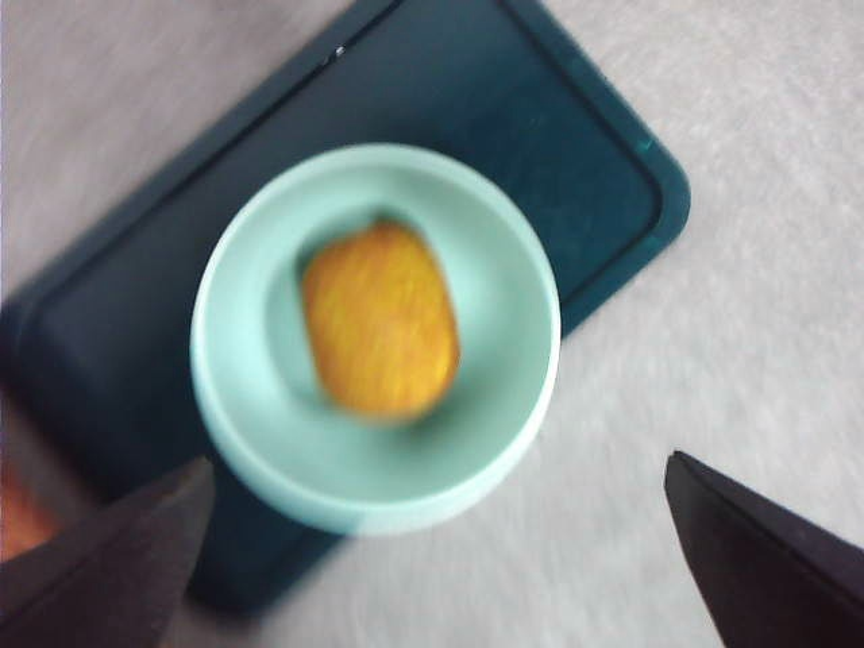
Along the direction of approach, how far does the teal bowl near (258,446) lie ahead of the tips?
Roughly 78 millimeters
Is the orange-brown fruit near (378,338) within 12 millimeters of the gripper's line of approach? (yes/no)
No
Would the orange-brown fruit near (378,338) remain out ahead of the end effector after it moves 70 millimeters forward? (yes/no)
Yes
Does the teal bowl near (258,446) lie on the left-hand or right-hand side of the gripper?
Left
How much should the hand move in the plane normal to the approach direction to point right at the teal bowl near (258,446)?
Left: 64 millimeters and down: 42 millimeters
